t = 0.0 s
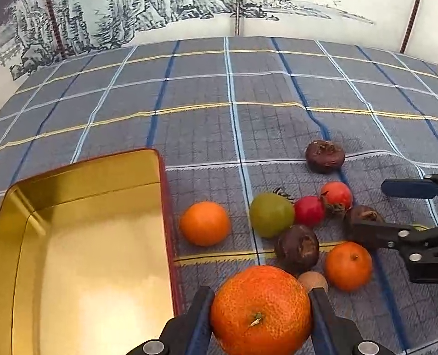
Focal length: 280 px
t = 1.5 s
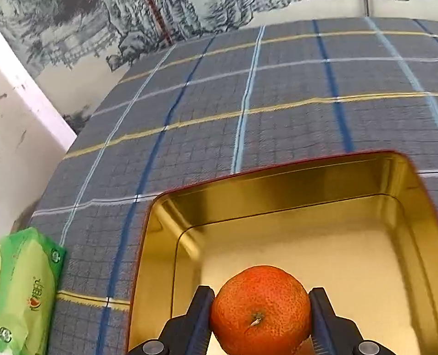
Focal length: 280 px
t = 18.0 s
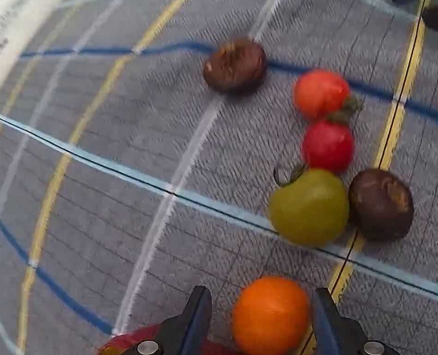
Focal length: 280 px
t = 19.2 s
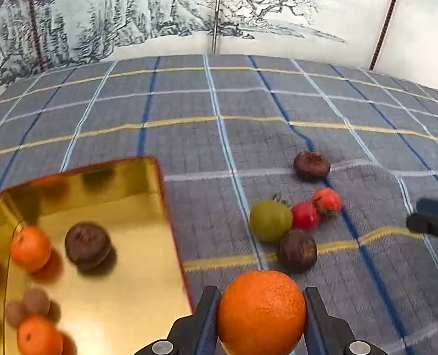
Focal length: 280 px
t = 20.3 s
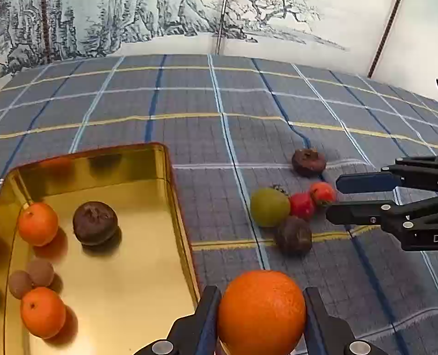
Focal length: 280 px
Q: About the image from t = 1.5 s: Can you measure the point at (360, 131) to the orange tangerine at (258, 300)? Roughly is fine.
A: 8 inches.
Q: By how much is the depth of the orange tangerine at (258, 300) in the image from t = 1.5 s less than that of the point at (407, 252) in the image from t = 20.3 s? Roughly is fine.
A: 6 inches.
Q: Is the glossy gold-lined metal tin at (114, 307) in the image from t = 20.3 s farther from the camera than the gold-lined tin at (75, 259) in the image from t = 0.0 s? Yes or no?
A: No.
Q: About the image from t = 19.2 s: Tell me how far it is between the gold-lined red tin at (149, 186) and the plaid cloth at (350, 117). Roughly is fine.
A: 14 inches.
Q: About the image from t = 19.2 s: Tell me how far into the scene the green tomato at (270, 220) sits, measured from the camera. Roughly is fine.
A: 9 inches.
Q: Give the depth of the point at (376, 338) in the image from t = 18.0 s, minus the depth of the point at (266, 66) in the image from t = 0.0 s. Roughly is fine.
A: -14 inches.
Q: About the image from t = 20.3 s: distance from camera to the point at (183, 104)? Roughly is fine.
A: 17 inches.
